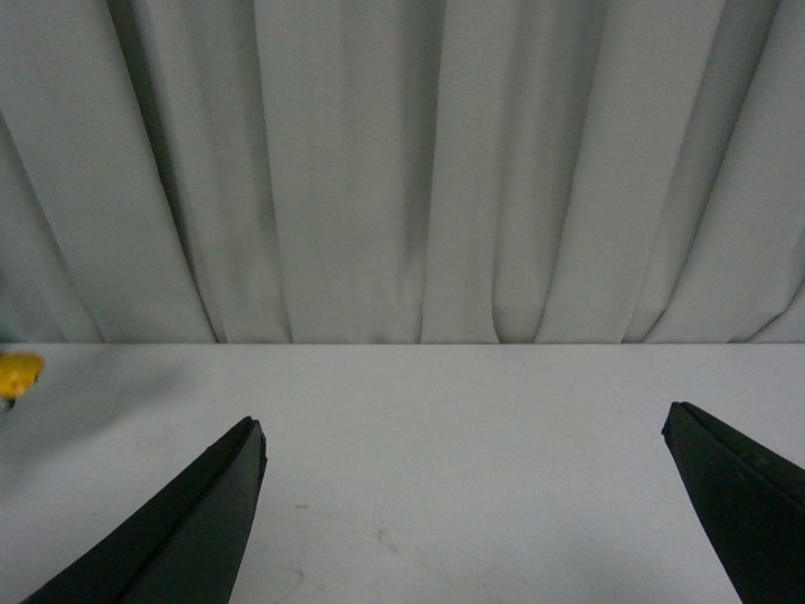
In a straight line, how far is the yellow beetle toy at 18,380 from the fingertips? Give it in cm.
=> 37
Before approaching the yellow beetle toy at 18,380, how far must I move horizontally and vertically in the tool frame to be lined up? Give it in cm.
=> left: 28 and down: 15
